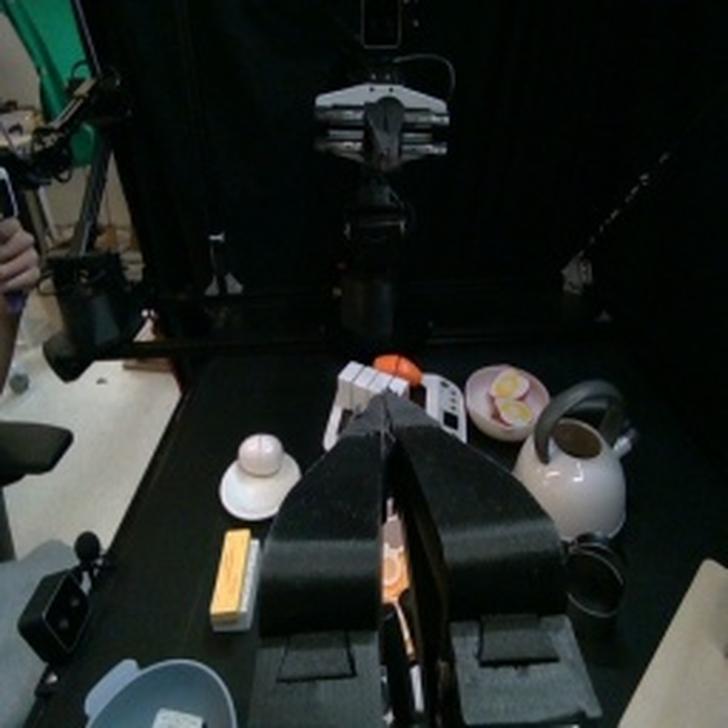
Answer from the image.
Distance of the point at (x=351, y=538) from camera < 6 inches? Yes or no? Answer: yes
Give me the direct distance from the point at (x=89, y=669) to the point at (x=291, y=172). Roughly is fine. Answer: Somewhere around 25 inches.
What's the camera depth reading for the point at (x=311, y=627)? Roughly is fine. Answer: I'd say 3 inches.
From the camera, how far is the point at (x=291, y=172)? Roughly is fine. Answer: 32 inches or so.
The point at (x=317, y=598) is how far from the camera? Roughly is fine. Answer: The depth is 3 inches.
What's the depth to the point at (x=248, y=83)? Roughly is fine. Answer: I'd estimate 30 inches.
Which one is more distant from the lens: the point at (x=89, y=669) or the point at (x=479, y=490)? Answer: Probably the point at (x=89, y=669).
